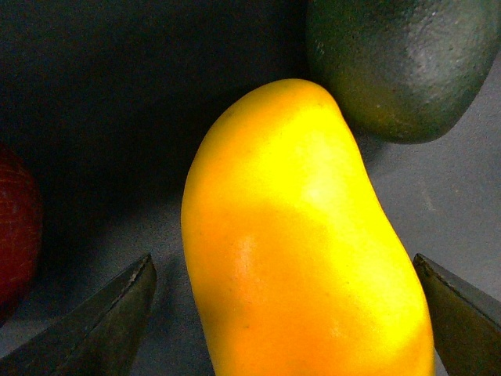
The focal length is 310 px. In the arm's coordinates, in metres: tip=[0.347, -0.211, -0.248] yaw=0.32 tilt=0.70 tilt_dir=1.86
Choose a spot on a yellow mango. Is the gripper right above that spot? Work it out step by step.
Yellow mango: at (297, 251)
Spot straight below the gripper: (275, 261)
Offset right in the picture ≈ 0.001 m
Offset up in the picture ≈ 0.004 m
Picture right, in the arm's axes = (cos(yaw), sin(yaw)) = (cos(0.32), sin(0.32)) = (0.949, 0.315)
Picture up, in the arm's axes = (-sin(yaw), cos(yaw)) = (-0.315, 0.949)
Move = offset right × picture right + offset up × picture up = 0.001 × (0.949, 0.315) + 0.004 × (-0.315, 0.949) = (0.000, 0.004) m
Goal = tip + move = (0.347, -0.211) + (0.000, 0.004) = (0.347, -0.207) m
Length of the move = √(0.000² + 0.004²) = 0.004 m
Lined up (within 0.02 m)? 0.004 < 0.02, so yes
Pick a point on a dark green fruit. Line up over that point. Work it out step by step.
Dark green fruit: at (399, 63)
Spot straight below the gripper: (275, 261)
Offset right in the picture ≈ 0.029 m
Offset up in the picture ≈ 0.053 m
Picture right, in the arm's axes = (cos(yaw), sin(yaw)) = (cos(0.32), sin(0.32)) = (0.949, 0.315)
Picture up, in the arm's axes = (-sin(yaw), cos(yaw)) = (-0.315, 0.949)
Move = offset right × picture right + offset up × picture up = 0.029 × (0.949, 0.315) + 0.053 × (-0.315, 0.949) = (0.011, 0.059) m
Goal = tip + move = (0.347, -0.211) + (0.011, 0.059) = (0.358, -0.152) m
Length of the move = √(0.011² + 0.059²) = 0.060 m
Lined up before moving (within 0.02 m)? 0.060 ≥ 0.02, so no
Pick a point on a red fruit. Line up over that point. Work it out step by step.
Red fruit: at (16, 227)
Spot straight below the gripper: (275, 261)
Offset right in the picture ≈ -0.074 m
Offset up in the picture ≈ 0.008 m
Picture right, in the arm's axes = (cos(yaw), sin(yaw)) = (cos(0.32), sin(0.32)) = (0.949, 0.315)
Picture up, in the arm's axes = (-sin(yaw), cos(yaw)) = (-0.315, 0.949)
Move = offset right × picture right + offset up × picture up = -0.074 × (0.949, 0.315) + 0.008 × (-0.315, 0.949) = (-0.073, -0.016) m
Goal = tip + move = (0.347, -0.211) + (-0.073, -0.016) = (0.274, -0.227) m
Length of the move = √((-0.073)² + (-0.016)²) = 0.075 m
Lined up before moving (within 0.02 m)? 0.075 ≥ 0.02, so no
